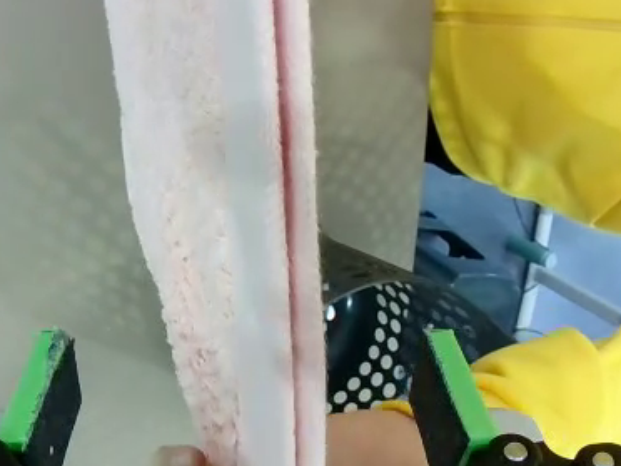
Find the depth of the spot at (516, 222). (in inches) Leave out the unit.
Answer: 78.3
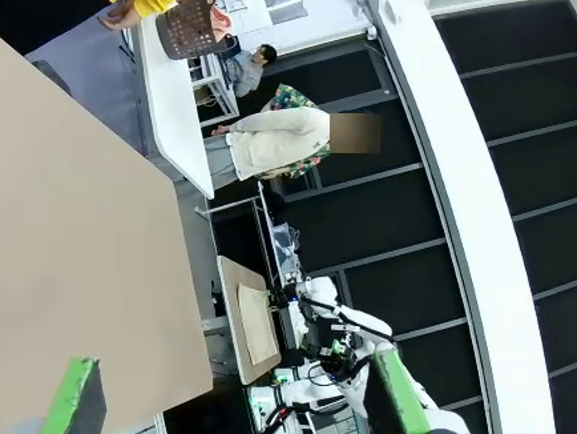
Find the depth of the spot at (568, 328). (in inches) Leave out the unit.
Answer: 148.9
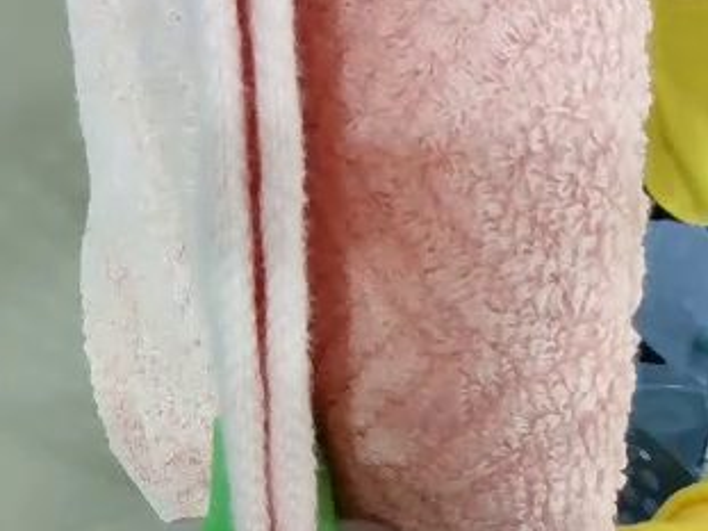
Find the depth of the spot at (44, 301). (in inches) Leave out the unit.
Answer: 18.4
